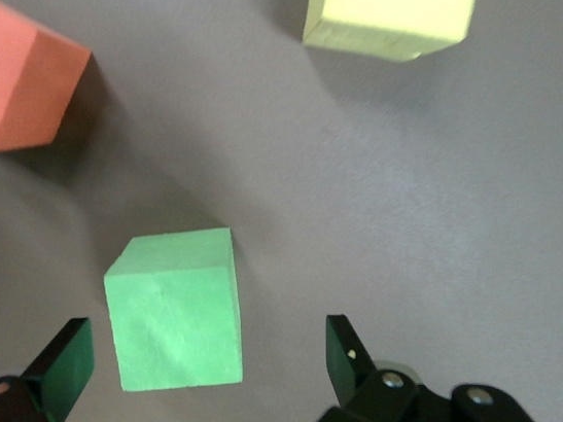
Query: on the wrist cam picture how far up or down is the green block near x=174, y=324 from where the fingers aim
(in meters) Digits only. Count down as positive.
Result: 0.012
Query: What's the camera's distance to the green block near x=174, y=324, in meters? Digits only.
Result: 0.186
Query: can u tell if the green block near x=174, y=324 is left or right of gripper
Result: left
